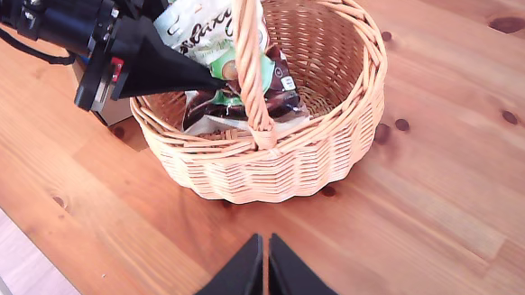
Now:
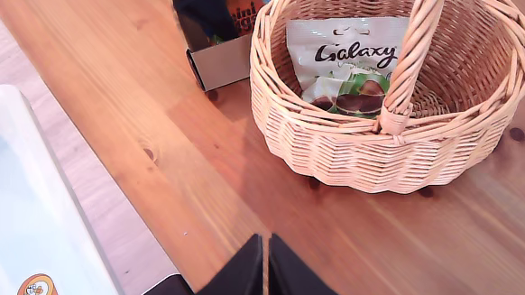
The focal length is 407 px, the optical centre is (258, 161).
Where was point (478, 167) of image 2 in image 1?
[369, 160]
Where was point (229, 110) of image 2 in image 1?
[137, 143]
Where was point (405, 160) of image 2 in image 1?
[293, 166]
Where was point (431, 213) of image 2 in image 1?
[336, 210]
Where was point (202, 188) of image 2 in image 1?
[117, 226]
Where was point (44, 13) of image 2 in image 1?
out of view
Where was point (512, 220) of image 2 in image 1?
[407, 204]
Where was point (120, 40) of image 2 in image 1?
[19, 92]
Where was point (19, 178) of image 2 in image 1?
out of view
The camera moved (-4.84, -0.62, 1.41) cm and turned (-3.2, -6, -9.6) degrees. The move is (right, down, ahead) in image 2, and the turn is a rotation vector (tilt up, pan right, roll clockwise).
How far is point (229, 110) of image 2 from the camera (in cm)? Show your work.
In image 1: (137, 143)
Lens distortion: small
Without the rotation = (137, 143) rotated by (3.2, 6, 9.6) degrees = (188, 105)
Shift in x = 188 - 229 = -41 px
Pixels from centre = 188 - 258 = -70 px
Depth = (focal length × move right - pixels from centre × move ahead) / shift = (407 × (-4.84) - (-70) × 1.41) / (-41) = (-1969.88 - (-98.7)) / (-41) = -1871.18 / (-41) = 45.6 cm
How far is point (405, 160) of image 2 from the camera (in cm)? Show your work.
In image 1: (293, 166)
Lens distortion: small
Without the rotation = (293, 166) rotated by (3.2, 6, 9.6) degrees = (337, 153)
Shift in x = 337 - 405 = -68 px
Pixels from centre = 337 - 258 = 79 px
Depth = (focal length × move right - pixels from centre × move ahead) / shift = (407 × (-4.84) - 79 × 1.41) / (-68) = (-1969.88 - 111.39) / (-68) = -2081.27 / (-68) = 30.6 cm
